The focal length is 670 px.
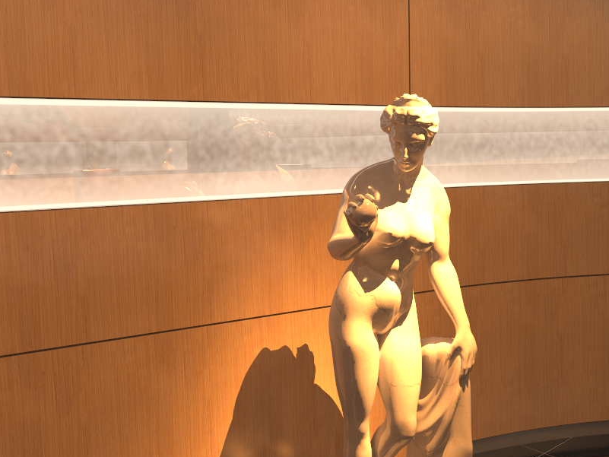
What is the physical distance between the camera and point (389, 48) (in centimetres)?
315

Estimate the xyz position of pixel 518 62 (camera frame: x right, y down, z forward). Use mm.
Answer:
(1117, -863, 3472)

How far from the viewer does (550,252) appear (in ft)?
11.9

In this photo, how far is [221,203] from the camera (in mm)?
2797

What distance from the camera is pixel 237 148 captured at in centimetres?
282

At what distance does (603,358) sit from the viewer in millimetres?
3765

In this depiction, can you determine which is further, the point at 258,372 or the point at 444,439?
the point at 258,372

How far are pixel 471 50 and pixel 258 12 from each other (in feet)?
3.88

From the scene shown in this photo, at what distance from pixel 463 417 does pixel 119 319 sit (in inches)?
54.0

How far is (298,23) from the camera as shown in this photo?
290 cm

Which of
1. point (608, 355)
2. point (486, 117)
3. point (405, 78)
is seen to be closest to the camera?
point (405, 78)

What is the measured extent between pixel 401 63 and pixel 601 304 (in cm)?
177

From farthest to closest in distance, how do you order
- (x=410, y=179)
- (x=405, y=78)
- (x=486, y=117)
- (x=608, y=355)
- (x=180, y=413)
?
1. (x=608, y=355)
2. (x=486, y=117)
3. (x=405, y=78)
4. (x=180, y=413)
5. (x=410, y=179)

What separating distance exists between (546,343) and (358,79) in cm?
180

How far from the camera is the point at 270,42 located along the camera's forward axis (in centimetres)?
284

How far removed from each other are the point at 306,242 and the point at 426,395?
0.83m

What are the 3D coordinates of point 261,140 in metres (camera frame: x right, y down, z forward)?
(-0.18, -0.38, 2.87)

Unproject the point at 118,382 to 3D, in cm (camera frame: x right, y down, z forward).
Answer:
(-72, 60, 265)

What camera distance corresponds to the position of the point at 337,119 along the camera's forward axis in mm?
3045

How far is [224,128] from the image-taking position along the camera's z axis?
9.12ft

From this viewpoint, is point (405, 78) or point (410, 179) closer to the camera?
point (410, 179)

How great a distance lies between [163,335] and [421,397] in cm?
105
